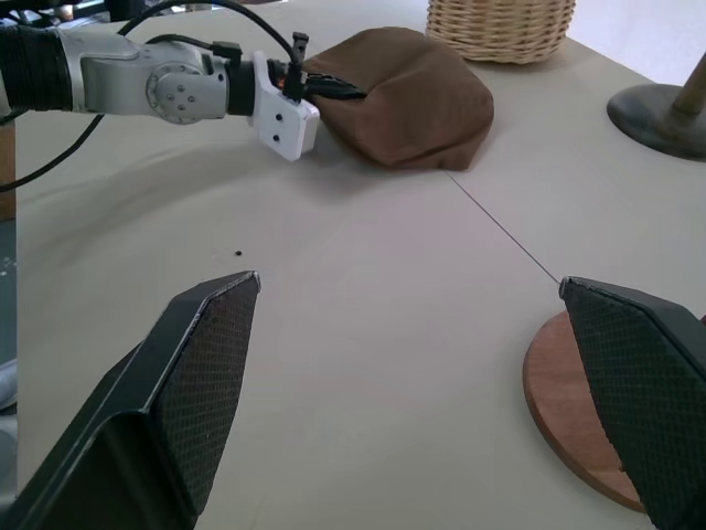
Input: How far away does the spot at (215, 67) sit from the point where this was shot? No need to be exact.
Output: 14 inches
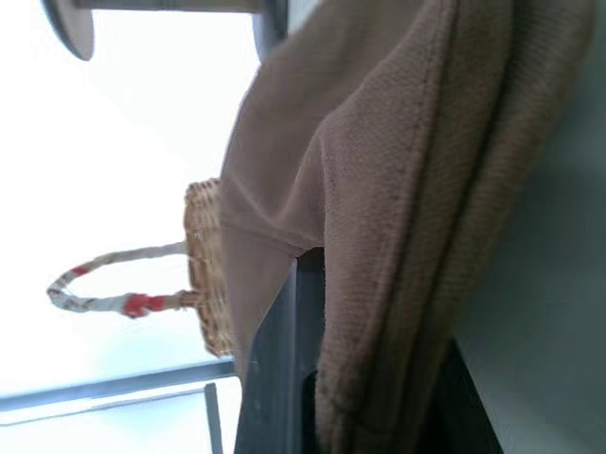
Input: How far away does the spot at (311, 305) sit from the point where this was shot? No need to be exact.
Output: 3 inches
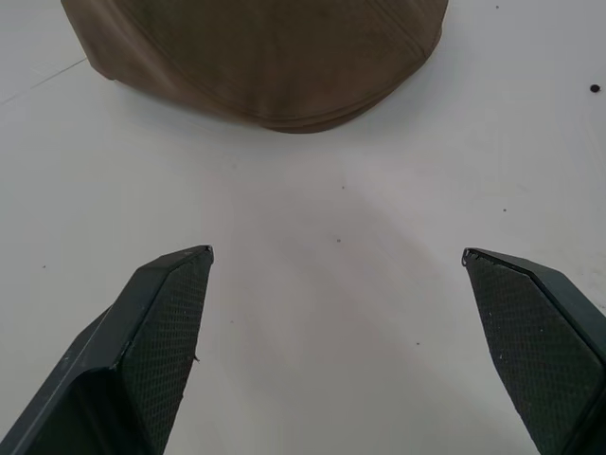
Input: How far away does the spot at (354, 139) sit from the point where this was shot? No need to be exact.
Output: 8 inches
